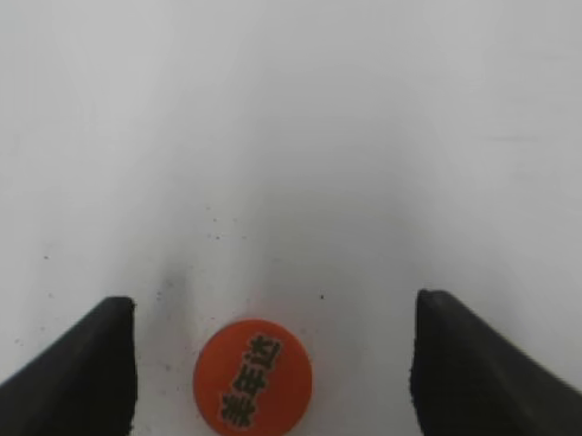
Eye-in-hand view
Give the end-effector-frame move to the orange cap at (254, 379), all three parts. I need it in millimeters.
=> Left: 5 mm, then down: 18 mm, then forward: 10 mm.
